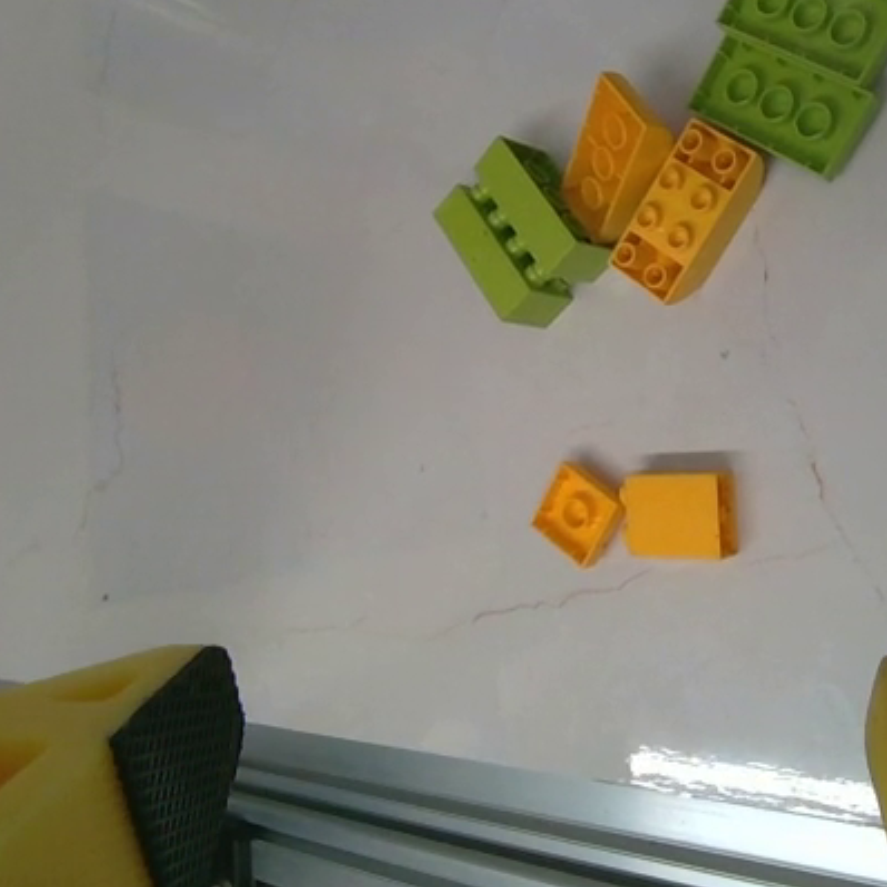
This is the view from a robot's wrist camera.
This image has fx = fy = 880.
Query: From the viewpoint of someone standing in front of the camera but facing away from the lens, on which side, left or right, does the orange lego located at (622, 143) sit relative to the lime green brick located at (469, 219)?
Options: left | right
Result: right
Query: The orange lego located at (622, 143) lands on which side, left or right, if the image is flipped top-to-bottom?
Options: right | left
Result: right
